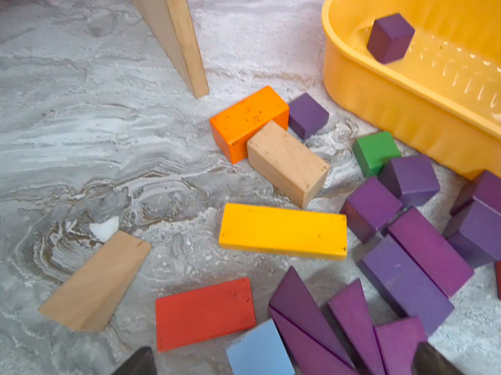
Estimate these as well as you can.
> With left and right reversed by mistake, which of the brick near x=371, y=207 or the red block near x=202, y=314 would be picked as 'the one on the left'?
the brick
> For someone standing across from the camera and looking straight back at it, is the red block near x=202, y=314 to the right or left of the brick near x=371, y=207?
right
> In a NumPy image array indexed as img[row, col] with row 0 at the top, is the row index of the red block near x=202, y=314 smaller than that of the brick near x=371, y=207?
no
